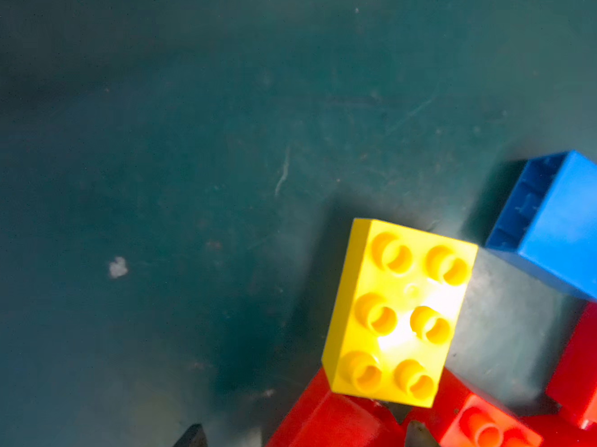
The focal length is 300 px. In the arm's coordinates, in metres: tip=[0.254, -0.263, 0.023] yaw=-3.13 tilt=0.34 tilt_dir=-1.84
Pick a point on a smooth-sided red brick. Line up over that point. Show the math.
Smooth-sided red brick: pixel (321, 445)
Spot straight below the gripper: (306, 415)
Gap right in the image ≈ 0.004 m
Gap up in the image ≈ -0.006 m
Image right, in the arm's axes = (cos(yaw), sin(yaw)) = (cos(-3.13), sin(-3.13)) = (-1.000, -0.012)
Image up, in the arm's axes = (-sin(yaw), cos(yaw)) = (0.012, -1.000)
Move = gap right · image right + gap up · image up = 0.004 · (-1.000, -0.012) + (-0.006) · (0.012, -1.000) = (-0.004, 0.006) m
Target = tip + move = (0.254, -0.263) + (-0.004, 0.006) = (0.250, -0.257) m
Distance to move = √((-0.004)² + 0.006²) = 0.007 m
Lined up to begin with (within 0.02 m)? 0.007 < 0.02, so yes
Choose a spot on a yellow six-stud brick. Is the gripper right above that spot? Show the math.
Yellow six-stud brick: pixel (399, 312)
Spot straight below the gripper: (306, 415)
Gap right in the image ≈ 0.025 m
Gap up in the image ≈ 0.034 m
Image right, in the arm's axes = (cos(yaw), sin(yaw)) = (cos(-3.13), sin(-3.13)) = (-1.000, -0.012)
Image up, in the arm's axes = (-sin(yaw), cos(yaw)) = (0.012, -1.000)
Move = gap right · image right + gap up · image up = 0.025 · (-1.000, -0.012) + 0.034 · (0.012, -1.000) = (-0.025, -0.034) m
Target = tip + move = (0.254, -0.263) + (-0.025, -0.034) = (0.229, -0.297) m
Distance to move = √((-0.025)² + (-0.034)²) = 0.042 m
Lined up (within 0.02 m)? 0.042 ≥ 0.02, so no
